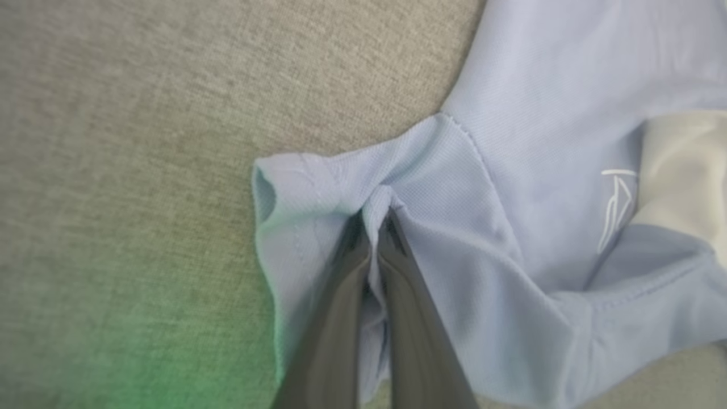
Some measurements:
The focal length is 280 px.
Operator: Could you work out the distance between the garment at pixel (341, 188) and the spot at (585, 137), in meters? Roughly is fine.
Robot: 0.12 meters.
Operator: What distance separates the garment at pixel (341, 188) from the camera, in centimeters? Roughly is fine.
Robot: 8 centimeters.
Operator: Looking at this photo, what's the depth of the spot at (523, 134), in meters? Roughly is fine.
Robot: 0.11 meters.
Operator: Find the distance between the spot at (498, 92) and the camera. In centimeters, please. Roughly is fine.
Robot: 10 centimeters.
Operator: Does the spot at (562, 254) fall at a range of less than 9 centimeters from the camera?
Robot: No.
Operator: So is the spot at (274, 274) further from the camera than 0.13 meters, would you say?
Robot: No.
